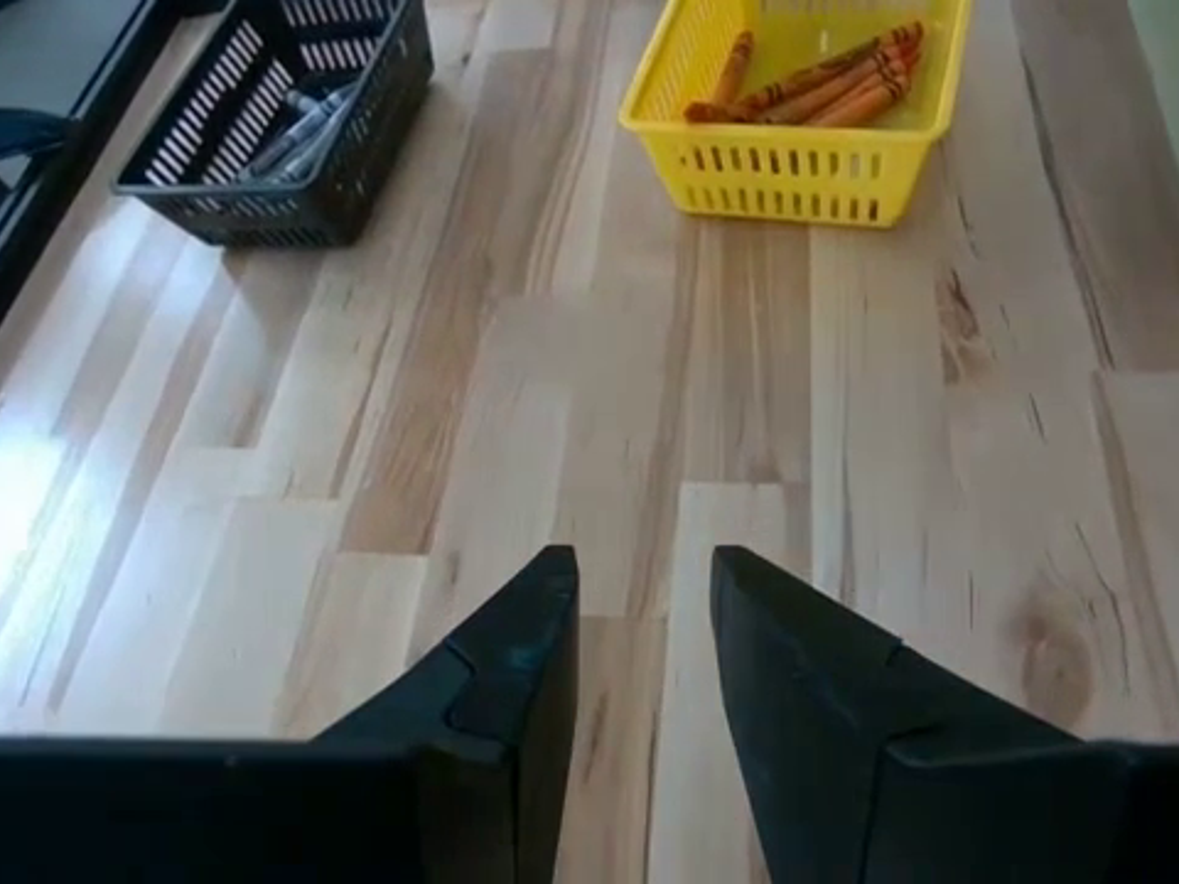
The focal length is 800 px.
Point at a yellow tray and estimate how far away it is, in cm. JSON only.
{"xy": [819, 175], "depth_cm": 28.6}
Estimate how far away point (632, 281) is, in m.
0.327
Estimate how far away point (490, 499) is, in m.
0.292
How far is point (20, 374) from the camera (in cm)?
39.0
